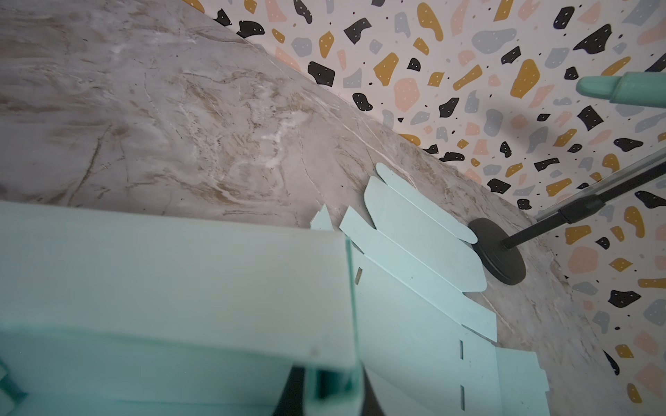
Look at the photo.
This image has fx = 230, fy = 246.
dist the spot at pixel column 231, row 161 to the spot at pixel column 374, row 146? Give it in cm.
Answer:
Estimated: 25.6 centimeters.
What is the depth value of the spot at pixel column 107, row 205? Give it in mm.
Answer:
It's roughly 187 millimeters from the lens.
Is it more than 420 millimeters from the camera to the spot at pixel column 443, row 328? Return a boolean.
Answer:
false
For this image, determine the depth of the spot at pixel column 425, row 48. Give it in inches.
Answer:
16.6 inches or so.
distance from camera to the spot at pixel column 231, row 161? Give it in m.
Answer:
The spot at pixel column 231, row 161 sits about 0.264 meters away.
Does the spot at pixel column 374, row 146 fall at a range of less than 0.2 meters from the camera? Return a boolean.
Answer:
false
